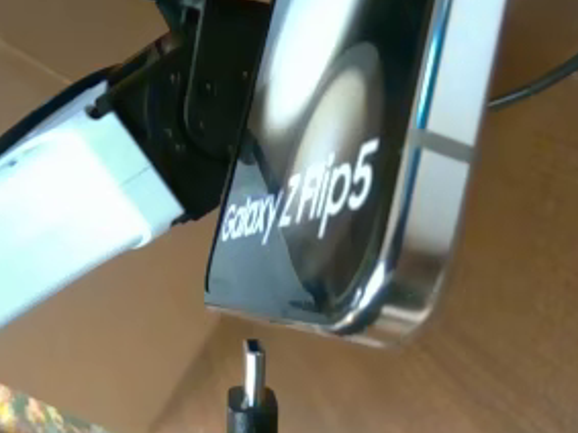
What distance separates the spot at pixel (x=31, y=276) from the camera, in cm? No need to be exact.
25 cm
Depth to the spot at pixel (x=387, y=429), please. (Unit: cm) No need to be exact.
53 cm
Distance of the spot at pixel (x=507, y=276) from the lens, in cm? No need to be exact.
50 cm
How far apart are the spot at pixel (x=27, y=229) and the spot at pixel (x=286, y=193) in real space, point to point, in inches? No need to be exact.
7 in
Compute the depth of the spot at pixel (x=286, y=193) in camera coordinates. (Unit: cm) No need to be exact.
8 cm
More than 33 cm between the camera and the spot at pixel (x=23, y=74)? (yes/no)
yes
